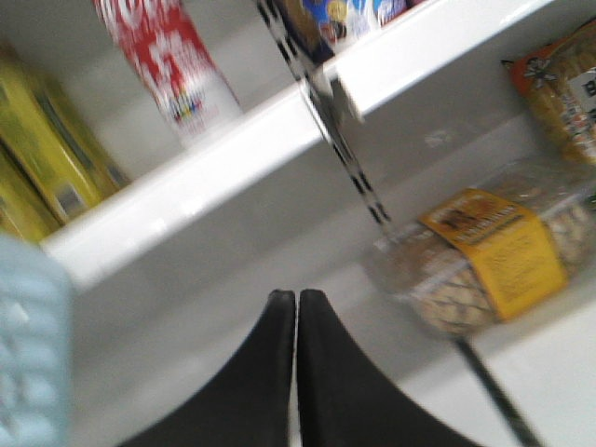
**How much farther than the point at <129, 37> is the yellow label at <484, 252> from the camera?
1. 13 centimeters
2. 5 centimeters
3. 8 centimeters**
1

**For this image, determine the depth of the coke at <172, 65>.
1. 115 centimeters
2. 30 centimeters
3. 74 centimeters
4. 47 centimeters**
2

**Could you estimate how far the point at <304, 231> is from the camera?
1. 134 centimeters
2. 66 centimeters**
2

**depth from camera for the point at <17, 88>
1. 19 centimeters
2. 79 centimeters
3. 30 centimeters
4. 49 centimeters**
4

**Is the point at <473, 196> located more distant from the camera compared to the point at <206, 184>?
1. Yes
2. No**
1

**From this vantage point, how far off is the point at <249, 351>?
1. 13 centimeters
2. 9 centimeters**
2

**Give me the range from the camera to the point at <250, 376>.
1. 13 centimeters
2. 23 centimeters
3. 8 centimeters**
3

